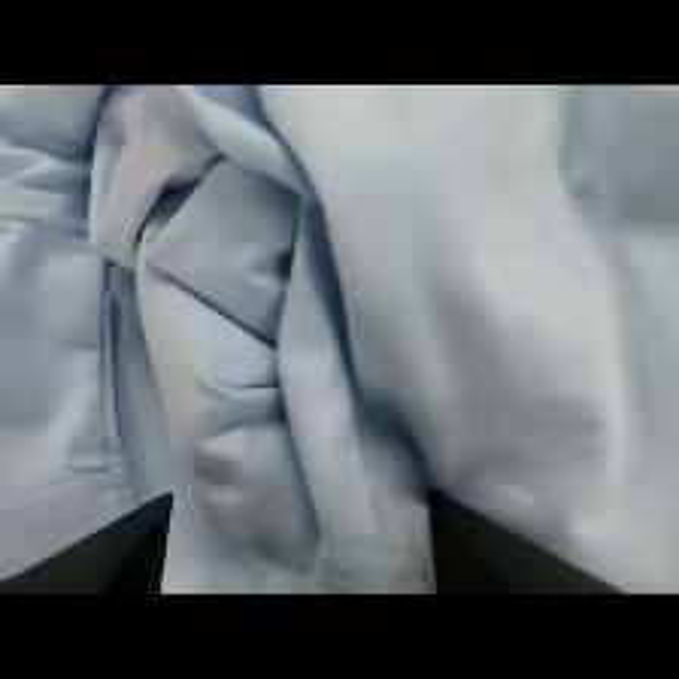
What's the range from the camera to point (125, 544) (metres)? roughly 0.16 metres
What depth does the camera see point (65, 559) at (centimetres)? roughly 15 centimetres
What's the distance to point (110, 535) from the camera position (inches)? roughly 6 inches
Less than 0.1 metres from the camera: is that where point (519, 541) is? no
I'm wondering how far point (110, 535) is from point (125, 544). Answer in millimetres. roughly 6 millimetres
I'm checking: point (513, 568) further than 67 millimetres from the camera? yes
